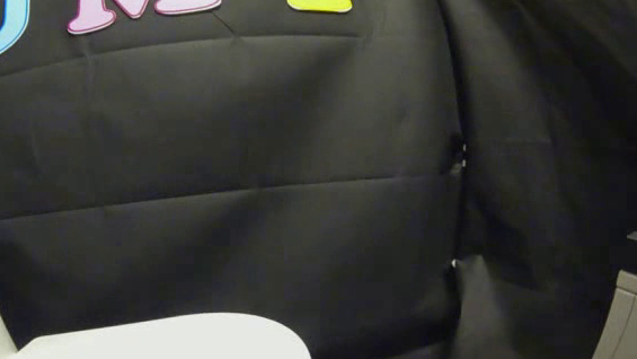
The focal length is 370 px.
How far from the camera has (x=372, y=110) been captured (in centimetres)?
92.1

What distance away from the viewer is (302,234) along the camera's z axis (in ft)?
2.834

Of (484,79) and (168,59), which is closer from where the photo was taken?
(168,59)

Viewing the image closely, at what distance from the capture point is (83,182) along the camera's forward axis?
707 millimetres

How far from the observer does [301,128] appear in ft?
2.846

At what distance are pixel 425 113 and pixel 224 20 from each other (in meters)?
0.572

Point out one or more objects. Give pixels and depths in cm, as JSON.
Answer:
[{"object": "black cloth wall", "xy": [189, 151], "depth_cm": 78.7}]

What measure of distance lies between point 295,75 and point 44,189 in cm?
67.0

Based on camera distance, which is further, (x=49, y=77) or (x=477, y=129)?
(x=477, y=129)

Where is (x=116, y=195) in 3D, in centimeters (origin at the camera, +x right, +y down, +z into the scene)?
(-44.3, 3.2, 73.1)

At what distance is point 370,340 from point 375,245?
30.8 cm

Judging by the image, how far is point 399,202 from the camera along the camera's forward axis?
0.946 metres

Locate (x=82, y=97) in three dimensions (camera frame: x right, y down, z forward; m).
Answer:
(-0.519, -0.240, 0.709)

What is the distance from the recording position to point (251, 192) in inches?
32.63

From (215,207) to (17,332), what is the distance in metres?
0.654

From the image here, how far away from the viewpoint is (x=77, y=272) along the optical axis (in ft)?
2.267

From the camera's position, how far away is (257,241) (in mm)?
831
